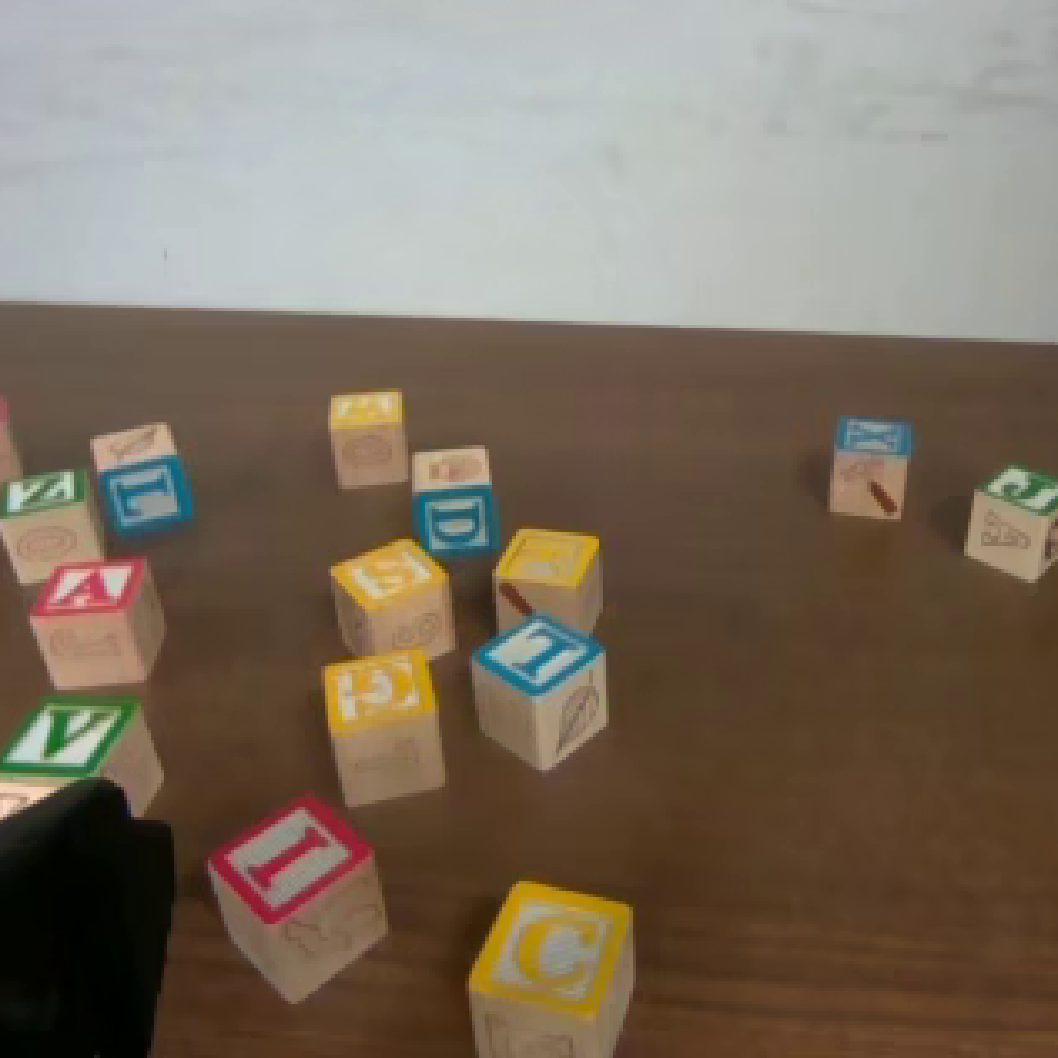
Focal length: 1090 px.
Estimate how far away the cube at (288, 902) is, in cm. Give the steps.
Real size ≈ 4.0 cm
Edges: (235, 945), (364, 844)
Size in the image = √((364 − 235)² + (945 − 844)²) = 164 px
Distance from the camera = focal length × real size / size in the image = 1090 × 4.0 / 164 = 26.6 cm
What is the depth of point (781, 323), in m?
0.622
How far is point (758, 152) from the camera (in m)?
0.574
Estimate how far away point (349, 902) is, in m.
0.265
